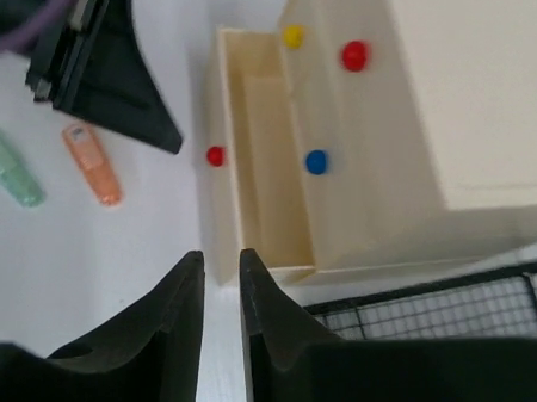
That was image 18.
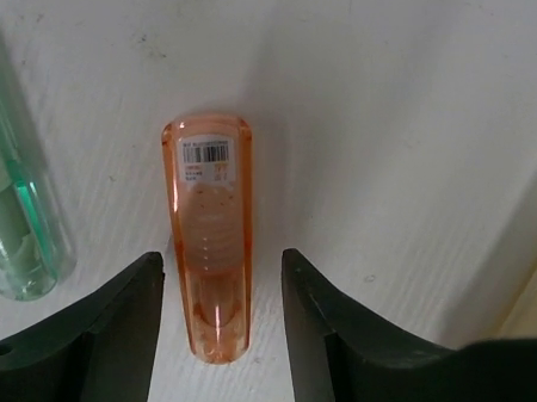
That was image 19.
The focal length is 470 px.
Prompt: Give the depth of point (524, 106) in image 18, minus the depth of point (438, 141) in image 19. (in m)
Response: 0.101 m.

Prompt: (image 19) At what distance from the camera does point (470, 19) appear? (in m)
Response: 0.148 m.

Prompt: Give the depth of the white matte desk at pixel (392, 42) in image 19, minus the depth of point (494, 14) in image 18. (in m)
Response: -0.131 m.

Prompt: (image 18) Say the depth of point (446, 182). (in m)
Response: 0.228 m.

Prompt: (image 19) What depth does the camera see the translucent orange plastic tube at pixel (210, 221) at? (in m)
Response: 0.142 m.

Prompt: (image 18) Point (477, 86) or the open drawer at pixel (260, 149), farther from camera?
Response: The open drawer at pixel (260, 149).

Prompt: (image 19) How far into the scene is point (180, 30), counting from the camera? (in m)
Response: 0.138 m.

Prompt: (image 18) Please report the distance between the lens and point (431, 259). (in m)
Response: 0.367 m.

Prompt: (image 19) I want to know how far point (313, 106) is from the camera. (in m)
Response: 0.150 m.

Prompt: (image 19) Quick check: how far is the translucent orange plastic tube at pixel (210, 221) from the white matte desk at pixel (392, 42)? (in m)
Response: 0.078 m.

